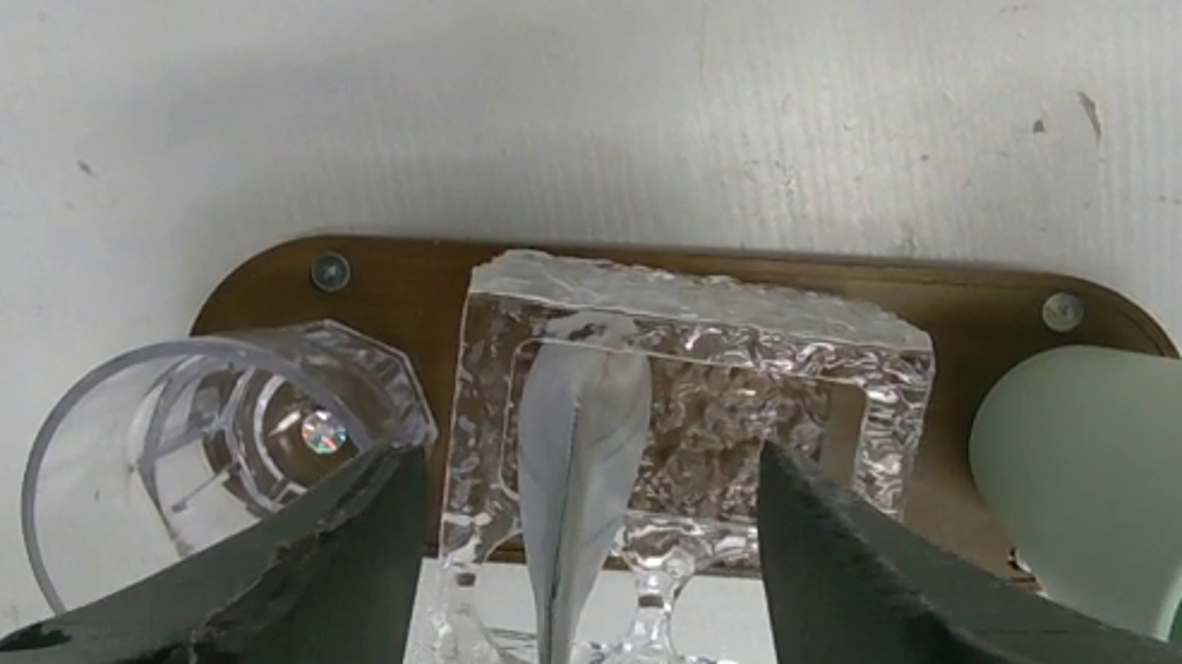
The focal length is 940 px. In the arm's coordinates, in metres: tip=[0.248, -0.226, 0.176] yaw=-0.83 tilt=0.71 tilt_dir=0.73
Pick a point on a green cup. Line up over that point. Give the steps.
Green cup: at (1173, 497)
Where the gripper would land: (591, 326)
Gap right in the picture ≈ 0.105 m
Gap up in the picture ≈ -0.011 m
Picture right, in the arm's axes = (cos(yaw), sin(yaw)) = (cos(-0.83), sin(-0.83)) = (0.675, -0.738)
Picture up, in the arm's axes = (-sin(yaw), cos(yaw)) = (0.738, 0.675)
Move = gap right * picture right + gap up * picture up = 0.105 * (0.675, -0.738) + (-0.011) * (0.738, 0.675) = (0.063, -0.085) m
Goal = tip + move = (0.248, -0.226) + (0.063, -0.085) = (0.311, -0.311) m
Length of the move = sqrt(0.063^2 + (-0.085)^2) = 0.106 m
Already lined up (within 0.02 m)? 0.106 >= 0.02, so no
